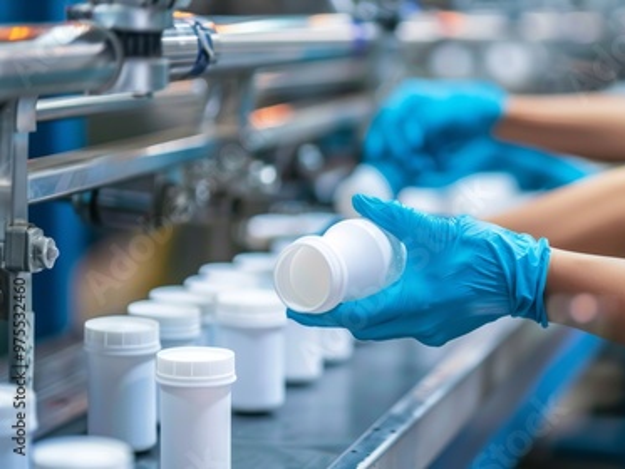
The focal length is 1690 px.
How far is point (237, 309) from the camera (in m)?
1.306
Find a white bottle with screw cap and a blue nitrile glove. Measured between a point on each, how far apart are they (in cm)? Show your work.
White bottle with screw cap: at (121, 379), depth ≈ 121.4 cm
Blue nitrile glove: at (446, 277), depth ≈ 118.0 cm
Difference across the image ≈ 24.4 cm
Depth difference = 121.4 − 118.0 = 3.4 cm
Straight-line distance = √(difference across the image² + depth difference²) = √(24.4² + 3.4²) = 24.6 cm
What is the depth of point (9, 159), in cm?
113.6
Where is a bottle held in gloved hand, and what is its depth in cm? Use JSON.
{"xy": [337, 267], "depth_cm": 111.6}
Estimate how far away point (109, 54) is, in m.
1.167
